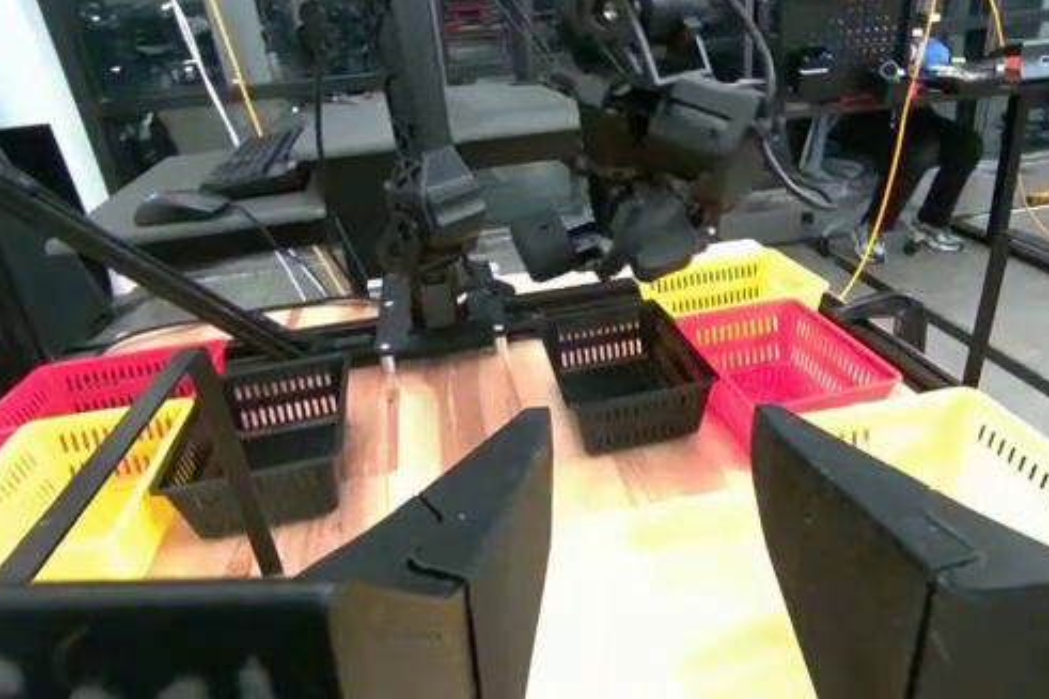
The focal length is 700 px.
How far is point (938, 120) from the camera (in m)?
2.774
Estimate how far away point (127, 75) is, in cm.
315.2
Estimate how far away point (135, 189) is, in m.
1.075
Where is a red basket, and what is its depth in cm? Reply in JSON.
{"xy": [787, 360], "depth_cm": 60.5}
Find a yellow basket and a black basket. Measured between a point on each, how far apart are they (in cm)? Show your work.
Yellow basket: pixel (945, 435), depth ≈ 37.2 cm
Black basket: pixel (639, 370), depth ≈ 60.7 cm
Gap across the image ≈ 15.1 cm
Depth gap = 60.7 − 37.2 = 23.5 cm
Distance = √(gap across the image² + depth gap²) = √(15.1² + 23.5²) = 27.9 cm
